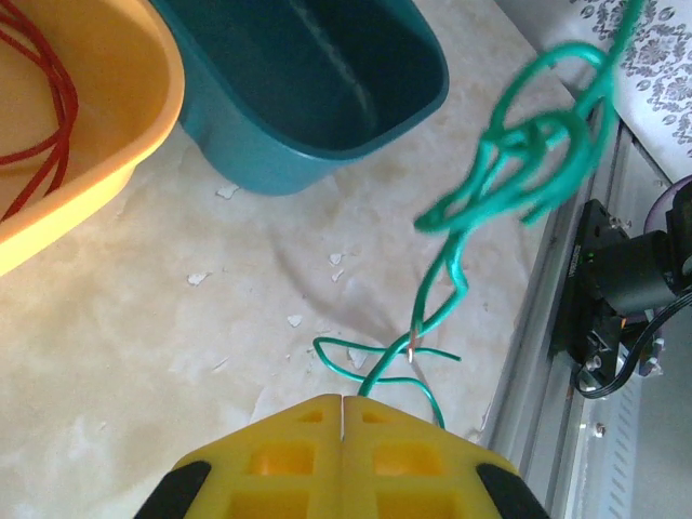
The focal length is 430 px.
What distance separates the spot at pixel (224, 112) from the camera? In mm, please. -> About 177 mm from the camera.
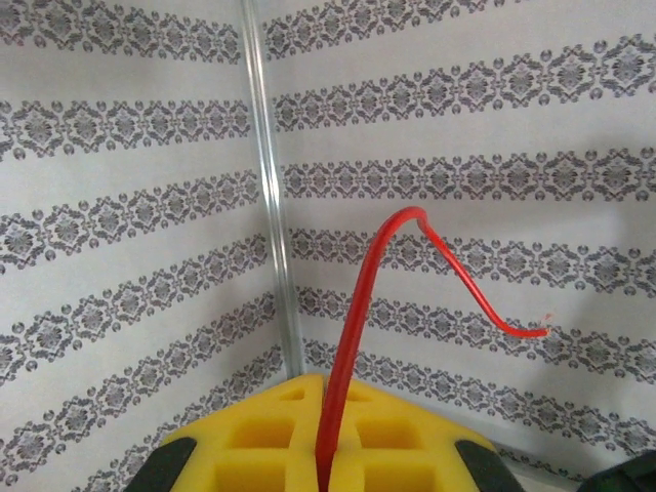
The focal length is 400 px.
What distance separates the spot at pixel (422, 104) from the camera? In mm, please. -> About 638 mm from the camera.
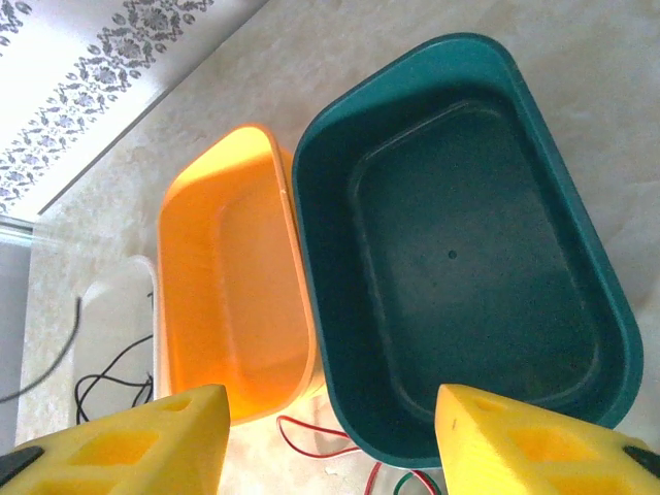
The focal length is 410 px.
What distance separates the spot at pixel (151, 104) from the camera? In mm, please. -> About 605 mm from the camera.
